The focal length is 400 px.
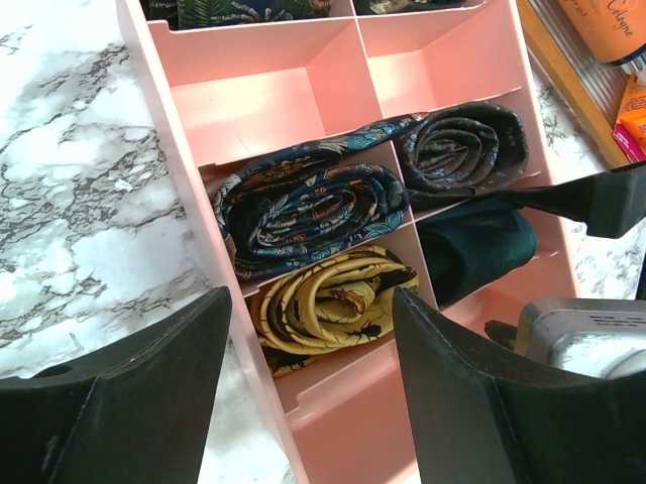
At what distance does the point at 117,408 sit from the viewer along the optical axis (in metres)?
0.07

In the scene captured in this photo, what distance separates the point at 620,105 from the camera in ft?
1.42

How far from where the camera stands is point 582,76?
0.41m

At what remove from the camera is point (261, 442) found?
10.17 inches

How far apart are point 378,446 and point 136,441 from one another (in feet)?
0.61

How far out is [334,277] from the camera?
0.21 m

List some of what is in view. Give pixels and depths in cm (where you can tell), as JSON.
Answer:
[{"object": "dark grey coil", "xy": [459, 151], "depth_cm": 28.8}, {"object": "gold-patterned coil", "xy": [329, 303], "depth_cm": 22.3}, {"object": "blue patterned coil", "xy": [303, 207], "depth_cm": 22.1}, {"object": "dark teal-green tie", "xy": [474, 247]}]

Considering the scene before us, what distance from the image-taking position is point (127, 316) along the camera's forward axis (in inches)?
8.72

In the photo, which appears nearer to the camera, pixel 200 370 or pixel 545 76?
pixel 200 370

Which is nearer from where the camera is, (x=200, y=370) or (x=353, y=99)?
(x=200, y=370)

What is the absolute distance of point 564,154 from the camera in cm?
42.0

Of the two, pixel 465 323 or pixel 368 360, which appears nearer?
pixel 368 360

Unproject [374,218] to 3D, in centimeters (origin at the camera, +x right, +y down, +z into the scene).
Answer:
(2.8, -1.6, 22.7)

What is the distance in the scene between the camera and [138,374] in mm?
79

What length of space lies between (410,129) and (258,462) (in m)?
0.23

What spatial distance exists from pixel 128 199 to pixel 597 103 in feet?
1.53

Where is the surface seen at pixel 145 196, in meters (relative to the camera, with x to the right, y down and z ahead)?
(-0.104, -0.029, 0.227)

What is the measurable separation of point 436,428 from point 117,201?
0.666ft
